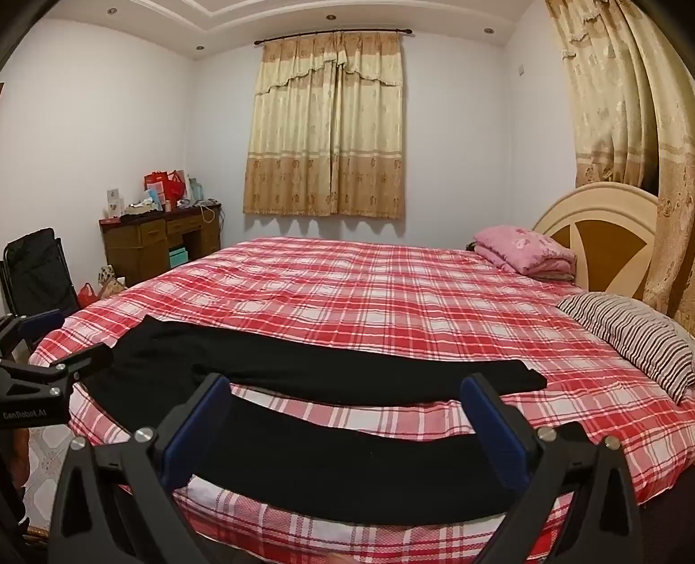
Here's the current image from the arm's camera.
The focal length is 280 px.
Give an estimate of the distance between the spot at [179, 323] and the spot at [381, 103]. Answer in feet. The Euclidean distance from the spot at [179, 323] to the spot at [381, 103] measures 8.1 ft.
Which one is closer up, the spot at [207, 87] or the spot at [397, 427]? Between the spot at [207, 87] and the spot at [397, 427], the lens is nearest to the spot at [397, 427].
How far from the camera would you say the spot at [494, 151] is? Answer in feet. Relative to the camera, the spot at [494, 151] sits at a depth of 6.9 ft.
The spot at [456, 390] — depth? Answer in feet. From the lens, the spot at [456, 390] is about 1.3 ft away.
